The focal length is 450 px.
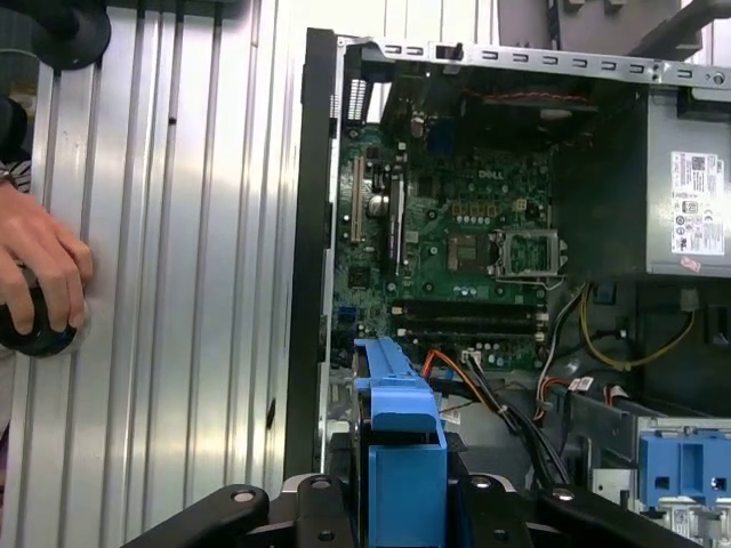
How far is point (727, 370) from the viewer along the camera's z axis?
37.0cm

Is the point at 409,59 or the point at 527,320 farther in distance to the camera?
the point at 527,320

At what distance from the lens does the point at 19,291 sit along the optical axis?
38.2 cm

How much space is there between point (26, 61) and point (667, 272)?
648 mm

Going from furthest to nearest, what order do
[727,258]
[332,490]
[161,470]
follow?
[161,470], [727,258], [332,490]

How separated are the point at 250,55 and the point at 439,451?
0.483 metres

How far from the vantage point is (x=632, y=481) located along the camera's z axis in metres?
0.321

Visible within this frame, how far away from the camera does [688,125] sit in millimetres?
341

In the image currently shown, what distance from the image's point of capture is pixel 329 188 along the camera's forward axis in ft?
1.009

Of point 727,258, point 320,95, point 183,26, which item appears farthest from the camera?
point 183,26

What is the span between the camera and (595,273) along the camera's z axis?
0.397 metres

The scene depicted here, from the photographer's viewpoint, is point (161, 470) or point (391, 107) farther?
point (161, 470)

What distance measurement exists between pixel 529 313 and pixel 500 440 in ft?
0.459

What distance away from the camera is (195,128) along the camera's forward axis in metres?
0.474

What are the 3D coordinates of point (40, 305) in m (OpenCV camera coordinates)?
(-0.290, 0.022, 0.402)

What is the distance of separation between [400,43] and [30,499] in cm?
53.4

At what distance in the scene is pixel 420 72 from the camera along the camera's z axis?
1.078 ft

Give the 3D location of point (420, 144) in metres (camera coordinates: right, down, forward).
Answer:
(0.060, -0.142, 0.471)

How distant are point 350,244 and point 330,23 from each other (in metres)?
0.248

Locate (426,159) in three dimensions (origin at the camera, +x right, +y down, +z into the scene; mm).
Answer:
(65, -126, 470)

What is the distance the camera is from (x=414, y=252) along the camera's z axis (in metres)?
0.465

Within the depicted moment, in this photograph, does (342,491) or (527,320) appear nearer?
(342,491)

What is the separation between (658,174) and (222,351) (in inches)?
16.40
